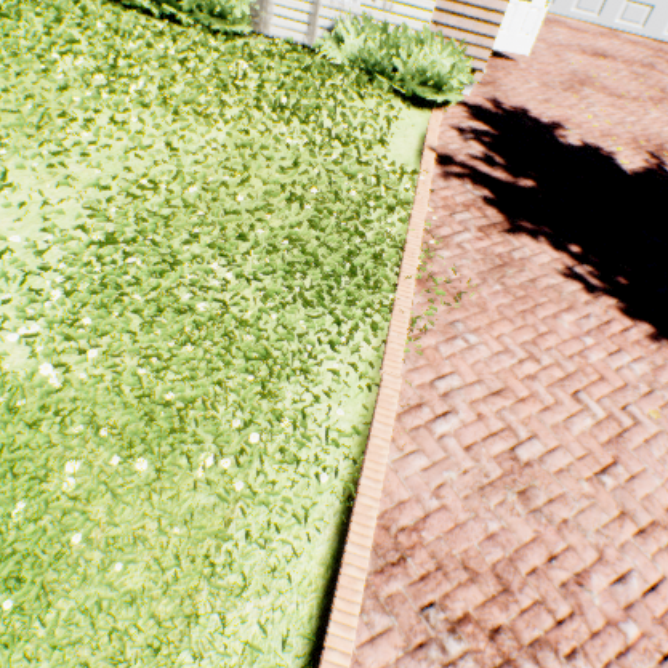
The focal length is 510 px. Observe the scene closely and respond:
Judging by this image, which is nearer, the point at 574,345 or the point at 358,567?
the point at 358,567

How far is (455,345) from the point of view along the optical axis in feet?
17.1

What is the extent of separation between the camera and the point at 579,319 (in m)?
5.71

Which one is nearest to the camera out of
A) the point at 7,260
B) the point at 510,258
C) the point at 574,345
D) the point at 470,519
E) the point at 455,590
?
the point at 455,590

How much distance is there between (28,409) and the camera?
4131 millimetres

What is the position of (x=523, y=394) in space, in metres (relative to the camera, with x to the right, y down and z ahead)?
(1.80, 0.55, 4.99)

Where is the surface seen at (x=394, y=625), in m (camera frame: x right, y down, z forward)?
(0.41, 1.93, 3.72)

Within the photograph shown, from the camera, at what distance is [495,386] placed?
5.00m

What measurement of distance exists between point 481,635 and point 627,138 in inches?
345

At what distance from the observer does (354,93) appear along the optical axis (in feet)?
25.1

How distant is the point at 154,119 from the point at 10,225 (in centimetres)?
238

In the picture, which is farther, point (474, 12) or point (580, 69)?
point (580, 69)

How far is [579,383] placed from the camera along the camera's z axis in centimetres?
518

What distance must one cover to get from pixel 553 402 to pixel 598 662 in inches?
78.7

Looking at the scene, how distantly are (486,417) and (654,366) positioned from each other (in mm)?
2140

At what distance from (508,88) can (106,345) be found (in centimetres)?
897

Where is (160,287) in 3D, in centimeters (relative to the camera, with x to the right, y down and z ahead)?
(-170, -48, 502)

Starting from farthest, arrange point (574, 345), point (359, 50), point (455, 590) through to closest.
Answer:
point (359, 50), point (574, 345), point (455, 590)

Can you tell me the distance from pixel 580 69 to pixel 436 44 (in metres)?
5.99

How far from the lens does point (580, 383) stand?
518cm

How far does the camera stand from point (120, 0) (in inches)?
323

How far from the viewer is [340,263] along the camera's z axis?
568cm

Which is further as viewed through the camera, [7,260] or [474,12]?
[474,12]
